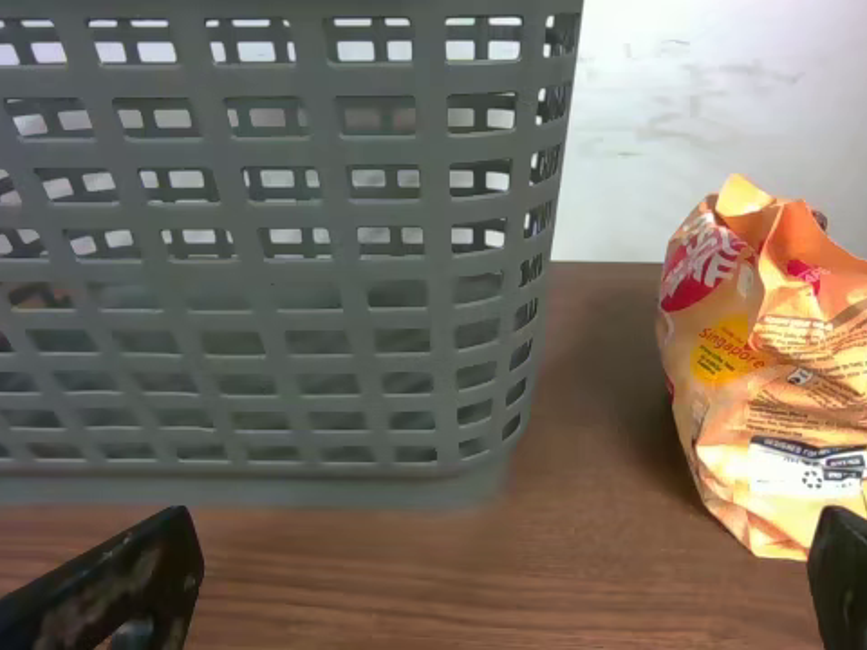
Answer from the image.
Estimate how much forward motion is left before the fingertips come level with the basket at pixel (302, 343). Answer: 154 millimeters
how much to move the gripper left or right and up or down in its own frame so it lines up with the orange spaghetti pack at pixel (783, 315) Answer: right 114 millimeters and down 29 millimeters
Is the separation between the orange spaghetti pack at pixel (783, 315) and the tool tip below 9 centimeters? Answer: no
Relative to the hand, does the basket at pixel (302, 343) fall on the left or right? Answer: left
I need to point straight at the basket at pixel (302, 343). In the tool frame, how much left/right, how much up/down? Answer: left 91 millimeters and down 42 millimeters
